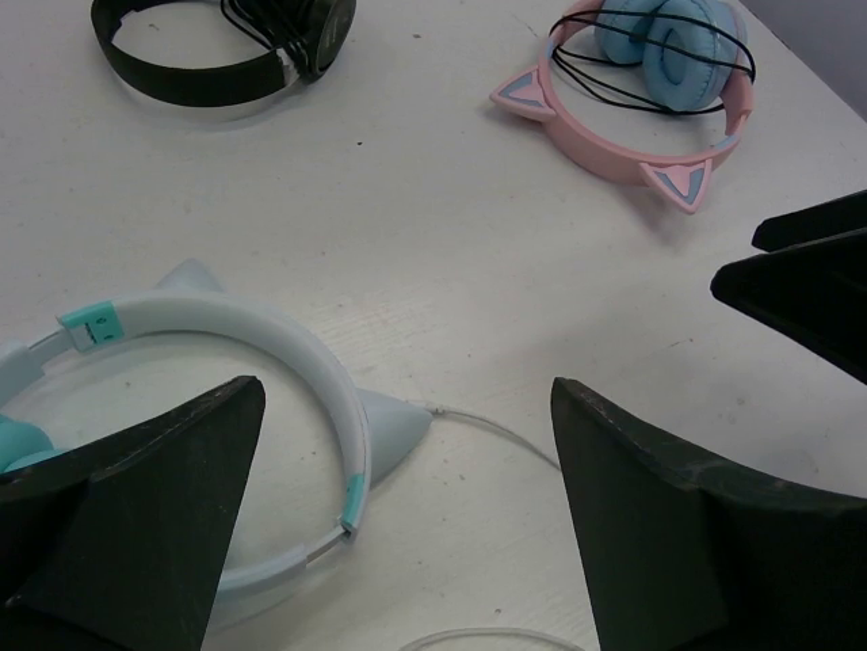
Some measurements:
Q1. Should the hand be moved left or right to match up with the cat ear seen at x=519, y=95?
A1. right

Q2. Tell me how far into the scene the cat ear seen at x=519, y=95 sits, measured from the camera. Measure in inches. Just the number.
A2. 15.8

